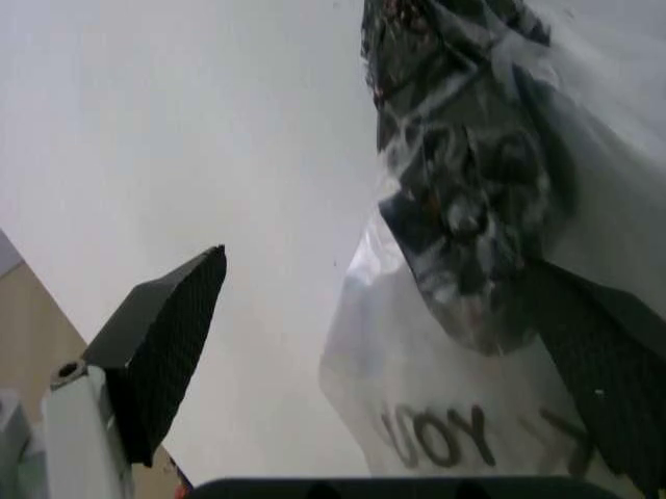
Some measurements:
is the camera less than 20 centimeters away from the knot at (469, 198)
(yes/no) yes
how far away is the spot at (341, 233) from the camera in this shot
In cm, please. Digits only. 23.2
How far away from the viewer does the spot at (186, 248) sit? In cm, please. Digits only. 34.4
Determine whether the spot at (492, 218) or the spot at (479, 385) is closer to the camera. spot at (492, 218)
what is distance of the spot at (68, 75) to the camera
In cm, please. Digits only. 33.1
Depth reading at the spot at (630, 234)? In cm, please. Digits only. 10.8
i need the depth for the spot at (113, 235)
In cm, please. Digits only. 41.9
